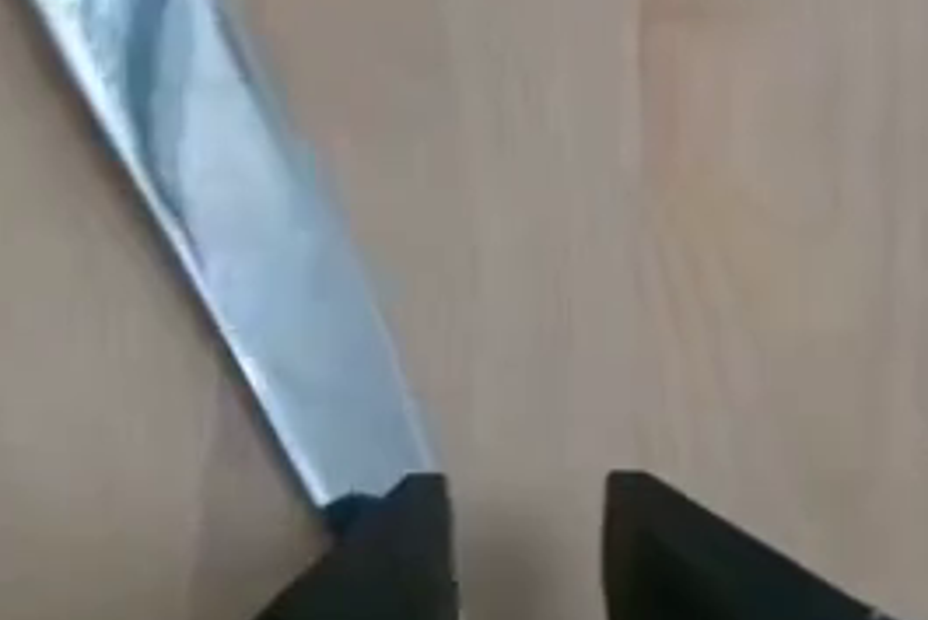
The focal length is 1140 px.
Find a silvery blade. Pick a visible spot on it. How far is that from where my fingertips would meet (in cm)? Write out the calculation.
Where the fingertips would meet: pixel (522, 511), depth ≈ 10.9 cm
Silvery blade: pixel (152, 47), depth ≈ 11.5 cm
Forward = object depth - fingertip depth = 11.5 - 10.9 = 0.6 cm
Right of the fingertips ≈ -3.7 cm
Down from the fingertips ≈ -4.6 cm
Total distance = √(forward² + right² + down²) = √(0.6² + (-3.7)² + (-4.6)²) = 5.9 cm
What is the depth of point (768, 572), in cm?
8.1
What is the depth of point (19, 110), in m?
0.11
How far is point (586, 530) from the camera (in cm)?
11.7
